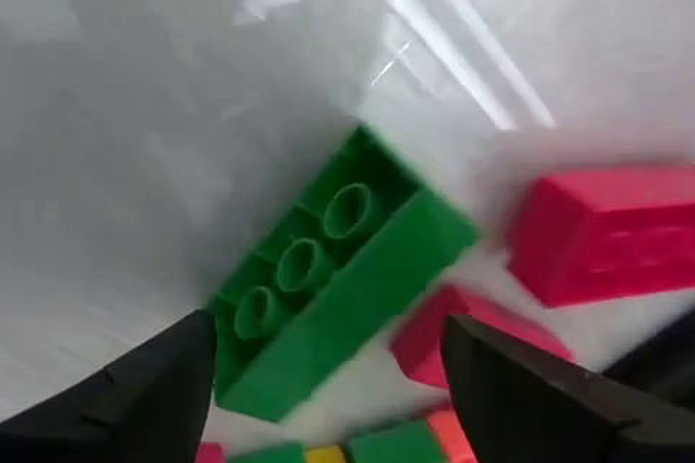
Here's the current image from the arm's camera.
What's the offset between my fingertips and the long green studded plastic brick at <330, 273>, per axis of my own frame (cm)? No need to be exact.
left by 0cm, then up by 2cm, then back by 1cm
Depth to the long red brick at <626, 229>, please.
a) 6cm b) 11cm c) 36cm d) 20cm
b
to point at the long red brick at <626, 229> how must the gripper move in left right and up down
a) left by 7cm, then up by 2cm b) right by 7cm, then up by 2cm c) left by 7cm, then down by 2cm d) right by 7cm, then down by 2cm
b
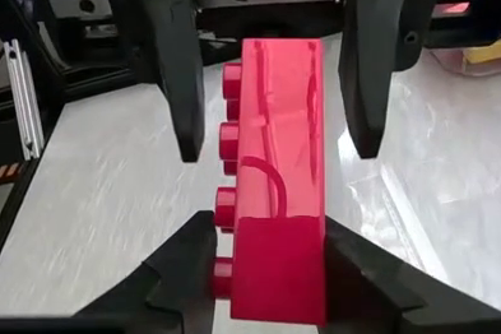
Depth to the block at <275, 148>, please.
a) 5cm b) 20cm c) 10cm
c
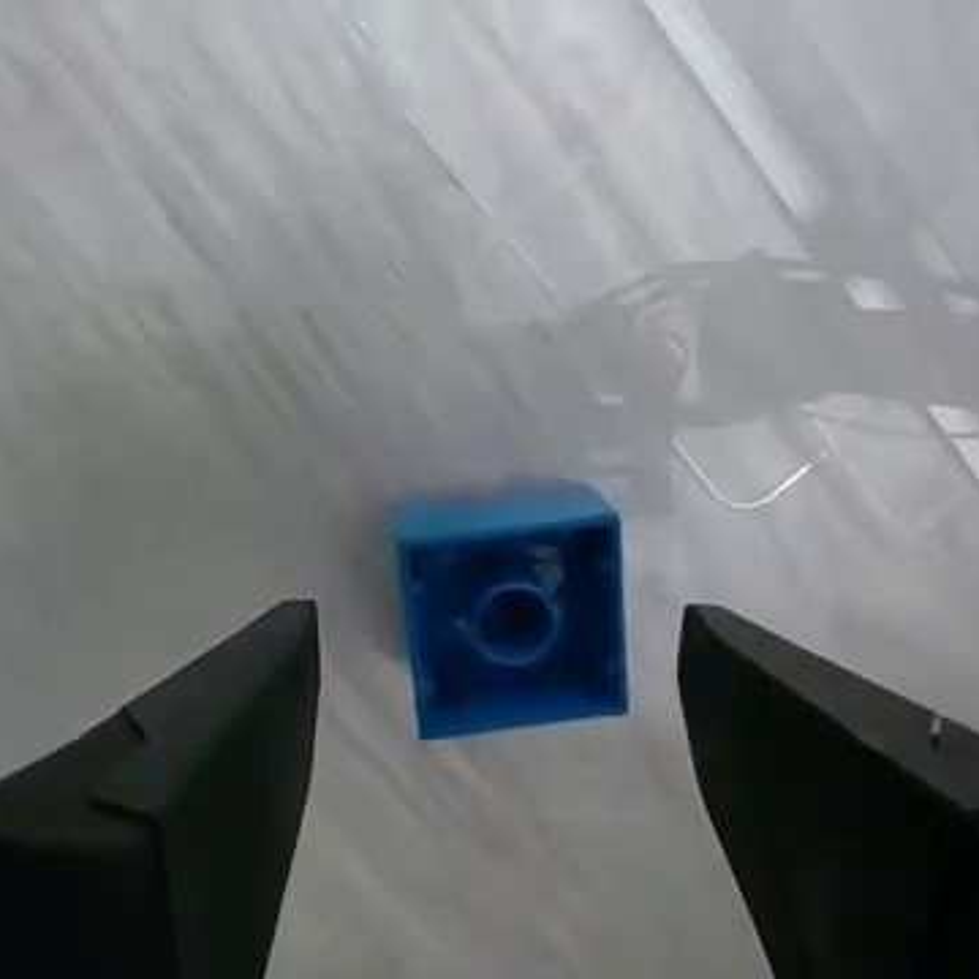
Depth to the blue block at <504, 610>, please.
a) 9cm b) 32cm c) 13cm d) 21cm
c
